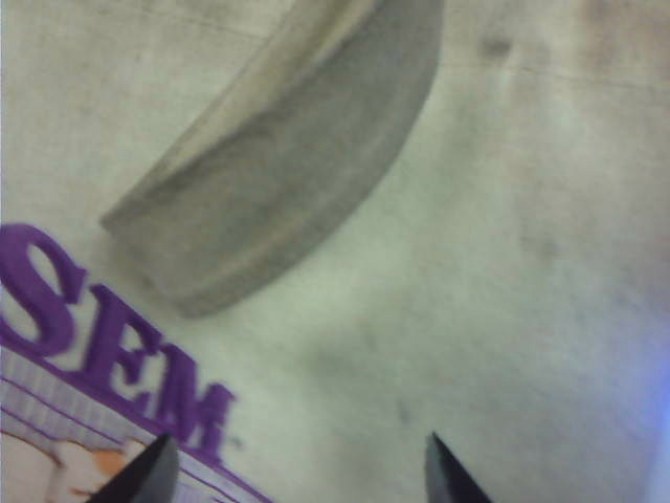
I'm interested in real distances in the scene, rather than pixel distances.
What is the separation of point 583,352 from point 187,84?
13.8cm

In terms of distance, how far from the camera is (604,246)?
5.43 inches

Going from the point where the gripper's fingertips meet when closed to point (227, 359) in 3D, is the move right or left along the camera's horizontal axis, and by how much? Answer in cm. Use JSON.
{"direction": "left", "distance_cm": 2.5}

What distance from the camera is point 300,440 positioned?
0.141 m

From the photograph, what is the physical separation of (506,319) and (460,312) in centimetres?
1.3

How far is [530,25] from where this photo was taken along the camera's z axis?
0.468 ft

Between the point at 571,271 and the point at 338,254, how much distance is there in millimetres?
68

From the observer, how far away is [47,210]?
137 millimetres

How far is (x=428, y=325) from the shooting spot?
0.466 ft

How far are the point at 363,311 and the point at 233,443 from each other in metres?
0.054

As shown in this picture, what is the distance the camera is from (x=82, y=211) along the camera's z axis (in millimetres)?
138

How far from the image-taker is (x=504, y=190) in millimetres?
142

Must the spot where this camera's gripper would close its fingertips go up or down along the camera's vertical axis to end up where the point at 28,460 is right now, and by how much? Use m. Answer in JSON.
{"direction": "down", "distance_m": 0.022}

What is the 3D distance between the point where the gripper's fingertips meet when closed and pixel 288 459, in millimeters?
52

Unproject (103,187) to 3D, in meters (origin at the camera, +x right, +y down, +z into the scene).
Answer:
(-0.069, -0.019, 0.138)

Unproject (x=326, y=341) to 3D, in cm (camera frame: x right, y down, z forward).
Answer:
(-0.5, 2.6, 14.2)

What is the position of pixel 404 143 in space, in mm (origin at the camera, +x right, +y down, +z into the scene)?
(18, -33, 144)

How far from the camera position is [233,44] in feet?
0.457

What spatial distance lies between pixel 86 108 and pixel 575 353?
15.7 cm

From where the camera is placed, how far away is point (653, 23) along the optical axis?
0.140 m

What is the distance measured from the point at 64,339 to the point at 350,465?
0.300 ft

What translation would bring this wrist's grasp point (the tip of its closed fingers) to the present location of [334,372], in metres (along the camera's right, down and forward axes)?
(0.006, -0.002, 0.047)
